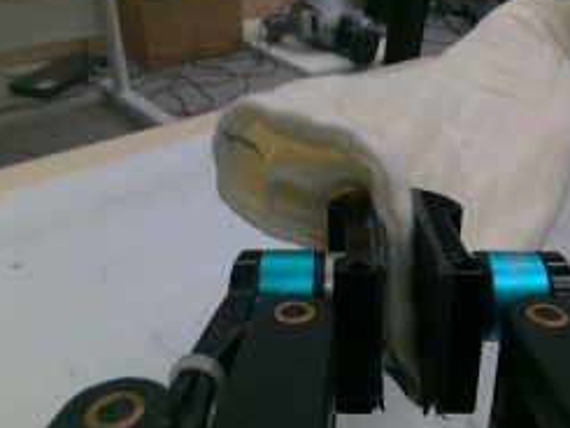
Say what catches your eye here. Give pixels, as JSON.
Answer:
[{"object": "cloth", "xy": [496, 129]}]

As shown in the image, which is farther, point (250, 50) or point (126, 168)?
point (250, 50)

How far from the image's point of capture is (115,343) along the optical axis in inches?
11.16

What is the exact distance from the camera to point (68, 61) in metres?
2.286

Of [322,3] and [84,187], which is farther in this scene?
[322,3]

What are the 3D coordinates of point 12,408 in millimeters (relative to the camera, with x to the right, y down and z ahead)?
(-127, 92, 252)

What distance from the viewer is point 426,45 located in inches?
108.40

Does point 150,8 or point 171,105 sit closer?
point 171,105

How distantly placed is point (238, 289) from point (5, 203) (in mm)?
362

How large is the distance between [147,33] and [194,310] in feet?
7.273

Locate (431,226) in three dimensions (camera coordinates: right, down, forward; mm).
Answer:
(27, 2, 91)

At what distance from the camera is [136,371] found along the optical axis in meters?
0.268

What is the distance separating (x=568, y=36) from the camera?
10.71 inches

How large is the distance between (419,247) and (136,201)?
33.0 centimetres

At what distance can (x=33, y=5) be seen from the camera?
5.624 ft

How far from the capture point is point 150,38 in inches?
90.42

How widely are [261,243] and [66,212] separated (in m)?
0.145

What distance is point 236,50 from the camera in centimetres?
260.5
